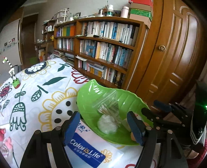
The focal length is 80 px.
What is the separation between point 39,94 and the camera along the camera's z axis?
21.7cm

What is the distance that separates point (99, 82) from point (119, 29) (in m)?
0.68

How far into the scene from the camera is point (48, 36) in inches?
52.25

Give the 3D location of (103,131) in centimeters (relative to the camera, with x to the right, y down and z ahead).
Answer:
(-0.2, 9.1, 16.1)

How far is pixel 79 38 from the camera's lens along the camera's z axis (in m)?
0.88

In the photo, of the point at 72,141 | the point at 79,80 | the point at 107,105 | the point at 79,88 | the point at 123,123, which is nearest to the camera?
the point at 72,141

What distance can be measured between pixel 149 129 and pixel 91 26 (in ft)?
3.54

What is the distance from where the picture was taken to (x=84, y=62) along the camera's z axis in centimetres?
109.0

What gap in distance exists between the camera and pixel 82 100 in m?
0.20

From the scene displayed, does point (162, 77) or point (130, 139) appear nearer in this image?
point (130, 139)

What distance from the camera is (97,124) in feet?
0.55

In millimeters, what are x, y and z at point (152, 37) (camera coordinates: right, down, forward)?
(490, -552, 566)

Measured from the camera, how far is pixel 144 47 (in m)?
0.69

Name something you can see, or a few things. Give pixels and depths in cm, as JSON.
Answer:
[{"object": "tissue pack", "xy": [85, 150], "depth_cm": 10.5}, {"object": "green bowl", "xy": [89, 102], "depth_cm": 22.9}]

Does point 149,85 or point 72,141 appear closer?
point 72,141

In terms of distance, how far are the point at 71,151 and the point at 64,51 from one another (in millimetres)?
1440

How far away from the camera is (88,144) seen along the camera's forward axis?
114 millimetres

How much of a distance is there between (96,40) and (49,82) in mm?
702
